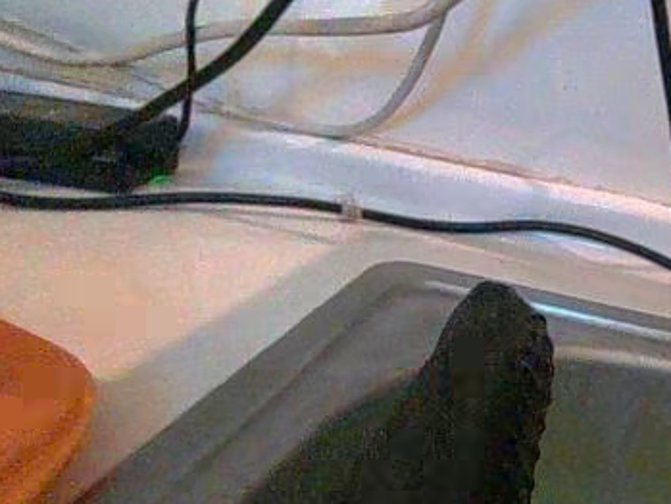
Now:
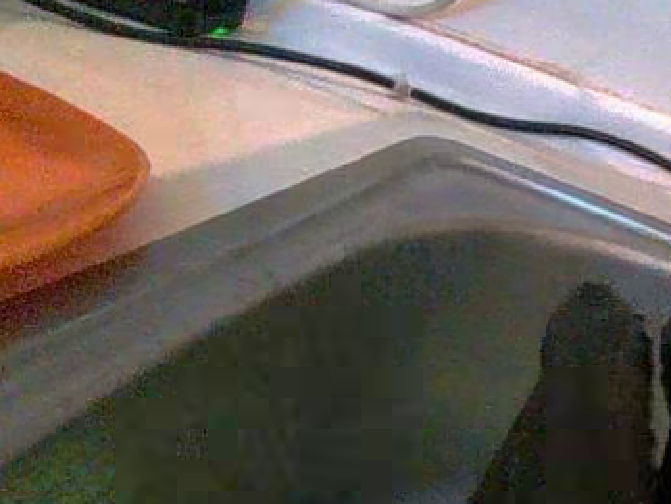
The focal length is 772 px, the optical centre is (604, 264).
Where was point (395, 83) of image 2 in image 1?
[343, 207]
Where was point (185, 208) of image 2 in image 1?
[142, 416]
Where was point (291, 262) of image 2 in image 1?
[261, 456]
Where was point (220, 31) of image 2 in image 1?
[155, 181]
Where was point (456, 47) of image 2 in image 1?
[401, 158]
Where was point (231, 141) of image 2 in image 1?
[182, 314]
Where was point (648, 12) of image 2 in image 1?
[586, 98]
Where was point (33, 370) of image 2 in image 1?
out of view
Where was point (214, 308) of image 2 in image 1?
out of view
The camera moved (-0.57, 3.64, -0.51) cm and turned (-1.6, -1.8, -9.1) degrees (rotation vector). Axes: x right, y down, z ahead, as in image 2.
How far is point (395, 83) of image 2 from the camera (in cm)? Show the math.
In image 1: (343, 207)
Lens distortion: small
Corrected for the turn = (343, 207) rotated by (1.6, 1.8, 9.1) degrees = (383, 148)
Shift in y = 148 - 83 = 65 px
Pixels from centre = 148 - 264 = -116 px
Depth = (focal length * move down - pixels from centre * move ahead) / shift = (772 * 3.64 - (-116) * (-0.51)) / 65 = (2810.08 - 59.16) / 65 = 2750.92 / 65 = 42.3 cm
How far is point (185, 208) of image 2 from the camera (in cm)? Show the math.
In image 1: (142, 416)
Lens distortion: small
Corrected for the turn = (142, 416) rotated by (1.6, 1.8, 9.1) degrees = (160, 320)
Shift in y = 320 - 208 = 112 px
Pixels from centre = 320 - 264 = 56 px
Depth = (focal length * move down - pixels from centre * move ahead) / shift = (772 * 3.64 - 56 * (-0.51)) / 112 = (2810.08 - (-28.56)) / 112 = 2838.64 / 112 = 25.3 cm
